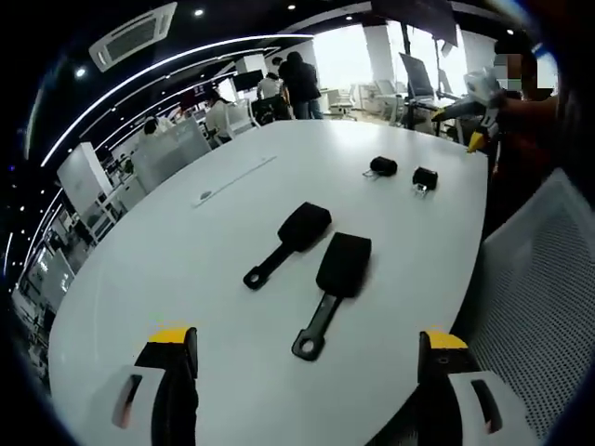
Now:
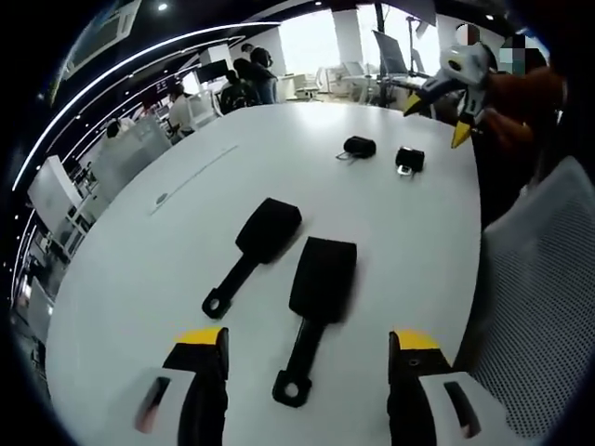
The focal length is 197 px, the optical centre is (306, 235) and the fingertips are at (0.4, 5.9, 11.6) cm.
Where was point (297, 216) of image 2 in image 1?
[328, 217]
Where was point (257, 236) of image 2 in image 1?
[295, 230]
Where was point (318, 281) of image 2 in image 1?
[339, 264]
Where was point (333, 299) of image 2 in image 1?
[350, 280]
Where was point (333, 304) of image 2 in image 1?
[350, 284]
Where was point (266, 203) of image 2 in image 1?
[303, 206]
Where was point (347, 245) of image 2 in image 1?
[364, 240]
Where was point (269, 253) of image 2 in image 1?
[303, 243]
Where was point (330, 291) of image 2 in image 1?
[347, 272]
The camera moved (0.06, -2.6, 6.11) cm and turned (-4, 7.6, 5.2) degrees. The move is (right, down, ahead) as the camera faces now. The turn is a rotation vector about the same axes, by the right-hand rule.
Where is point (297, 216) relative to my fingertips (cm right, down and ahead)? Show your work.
Match in image 1: (328, 217)
Lens distortion: small
Corrected for the turn = (328, 217) rotated by (4, -7.6, -5.2) degrees = (300, 202)
Parallax in y = 202 − 216 = -14 px
Pixels from centre = 202 − 235 = -33 px
Depth = (focal length × move down − pixels from centre × move ahead) ÷ parallax = (197 × (-2.6) − (-33) × 6.11) ÷ (-14) = (-512.2 − (-201.63)) ÷ (-14) = -310.57 ÷ (-14) = 22.2 cm
Right of the camera = (x − centre x) × depth ÷ focal length = (297 − 306) × 22.2 ÷ 197 = -1.0 cm
Down from the camera = (y − centre y) × depth ÷ focal length = (216 − 235) × 22.2 ÷ 197 = -2.1 cm
Offset = (right, down, depth) − fingertips = (-1.0, -2.1, 22.2) − (0.4, 5.9, 11.6) = (-1.4, -8.0, 10.6) cm
Between the fingers? no
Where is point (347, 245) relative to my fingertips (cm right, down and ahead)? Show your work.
Match in image 1: (364, 240)
Lens distortion: small
Corrected for the turn = (364, 240) rotated by (4, -7.6, -5.2) degrees = (336, 222)
Parallax in y = 222 − 245 = -23 px
Pixels from centre = 222 − 235 = -13 px
Depth = (focal length × move down − pixels from centre × move ahead) ÷ parallax = (197 × (-2.6) − (-13) × 6.11) ÷ (-23) = (-512.2 − (-79.43)) ÷ (-23) = -432.77 ÷ (-23) = 18.8 cm
Right of the camera = (x − centre x) × depth ÷ focal length = (347 − 306) × 18.8 ÷ 197 = 3.9 cm
Down from the camera = (y − centre y) × depth ÷ focal length = (245 − 235) × 18.8 ÷ 197 = 1.0 cm
Offset = (right, down, depth) − fingertips = (3.9, 1.0, 18.8) − (0.4, 5.9, 11.6) = (3.5, -4.9, 7.2) cm
Between the fingers? no
